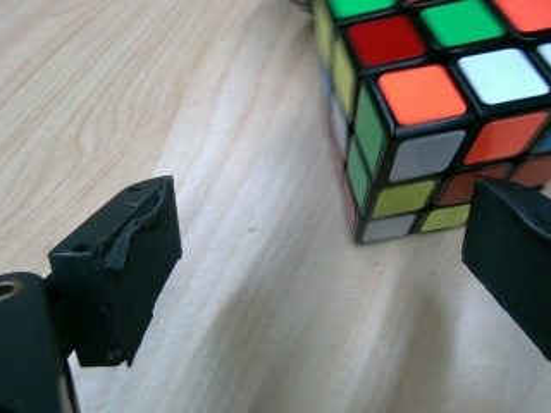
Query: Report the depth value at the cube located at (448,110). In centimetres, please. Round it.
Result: 7 cm
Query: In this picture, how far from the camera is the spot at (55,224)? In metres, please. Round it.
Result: 0.14 m
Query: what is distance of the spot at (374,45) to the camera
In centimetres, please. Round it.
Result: 8 cm
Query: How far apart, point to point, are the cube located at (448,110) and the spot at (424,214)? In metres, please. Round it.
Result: 0.04 m
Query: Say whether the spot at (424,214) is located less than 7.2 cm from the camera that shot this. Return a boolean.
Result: false
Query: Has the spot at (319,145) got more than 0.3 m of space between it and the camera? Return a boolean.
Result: false
